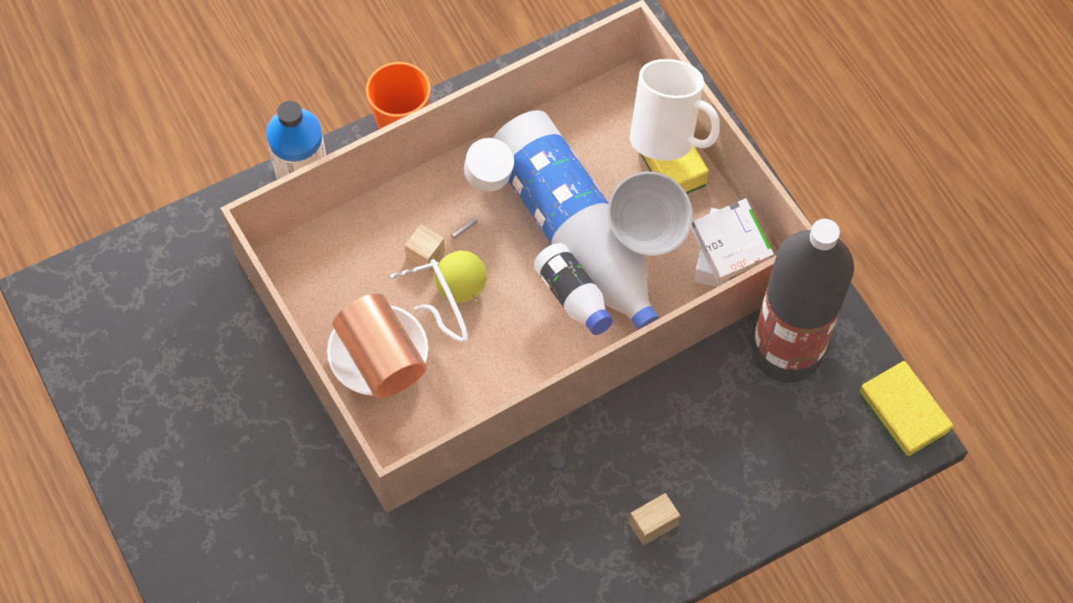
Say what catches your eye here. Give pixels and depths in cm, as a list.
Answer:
- bottle [294,138]: 221.2 cm

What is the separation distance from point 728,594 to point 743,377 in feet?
2.618

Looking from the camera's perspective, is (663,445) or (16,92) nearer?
(663,445)

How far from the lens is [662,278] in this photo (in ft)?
7.453

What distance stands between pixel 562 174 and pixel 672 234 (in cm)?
15.5

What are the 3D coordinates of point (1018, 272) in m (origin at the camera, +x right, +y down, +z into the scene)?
(0.845, -0.051, 3.176)

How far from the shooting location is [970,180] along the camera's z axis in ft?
10.684

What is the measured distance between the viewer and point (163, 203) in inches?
126.79

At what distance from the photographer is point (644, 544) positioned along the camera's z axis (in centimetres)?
211.9

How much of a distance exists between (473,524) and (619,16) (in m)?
0.674

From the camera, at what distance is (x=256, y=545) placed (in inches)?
83.35

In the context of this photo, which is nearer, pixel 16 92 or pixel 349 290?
pixel 349 290

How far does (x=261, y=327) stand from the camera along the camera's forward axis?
224.0cm

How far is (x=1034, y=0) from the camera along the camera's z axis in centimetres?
343.0

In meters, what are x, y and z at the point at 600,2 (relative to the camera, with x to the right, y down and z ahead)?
(0.121, -0.566, 3.419)

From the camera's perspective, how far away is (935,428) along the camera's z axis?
7.093 feet

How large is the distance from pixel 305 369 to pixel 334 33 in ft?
4.386

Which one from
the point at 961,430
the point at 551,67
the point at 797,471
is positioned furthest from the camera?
the point at 961,430
